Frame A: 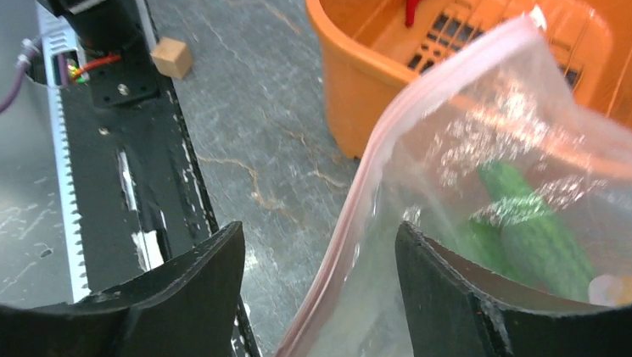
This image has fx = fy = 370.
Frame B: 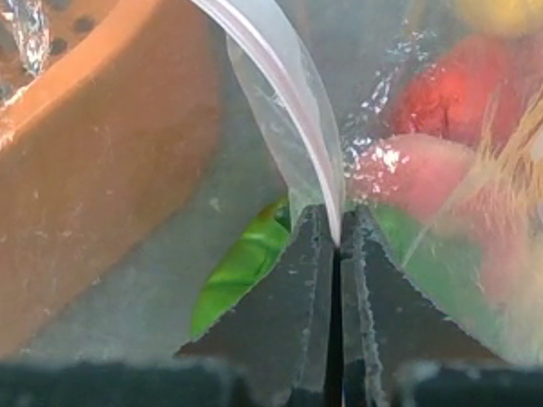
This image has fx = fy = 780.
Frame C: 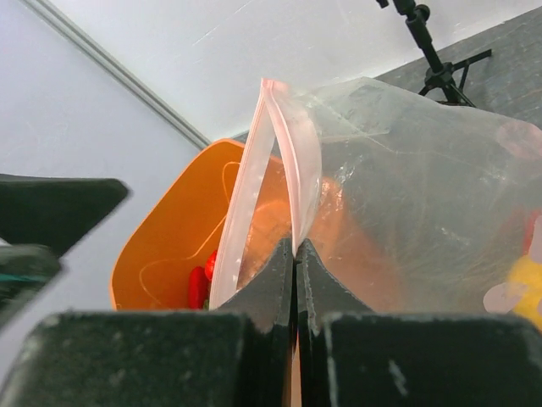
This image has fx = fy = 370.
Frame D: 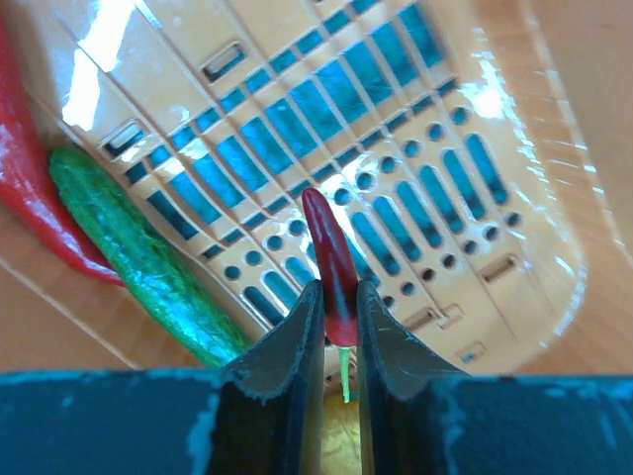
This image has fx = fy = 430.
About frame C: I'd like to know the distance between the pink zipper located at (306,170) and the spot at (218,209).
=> about 510 mm
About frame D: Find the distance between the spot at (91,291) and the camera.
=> about 230 mm
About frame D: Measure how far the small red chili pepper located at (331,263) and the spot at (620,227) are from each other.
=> about 178 mm
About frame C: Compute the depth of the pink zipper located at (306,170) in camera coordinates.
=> about 138 mm
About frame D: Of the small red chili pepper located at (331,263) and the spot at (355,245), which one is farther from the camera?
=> the spot at (355,245)
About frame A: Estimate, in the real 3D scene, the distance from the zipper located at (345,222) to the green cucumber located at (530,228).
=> about 117 mm
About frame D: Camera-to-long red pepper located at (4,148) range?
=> about 190 mm
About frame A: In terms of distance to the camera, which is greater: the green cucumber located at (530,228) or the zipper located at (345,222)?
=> the green cucumber
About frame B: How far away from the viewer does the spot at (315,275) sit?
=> about 107 mm
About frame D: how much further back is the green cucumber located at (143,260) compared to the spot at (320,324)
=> about 103 mm
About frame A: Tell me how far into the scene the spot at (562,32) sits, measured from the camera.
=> about 439 mm
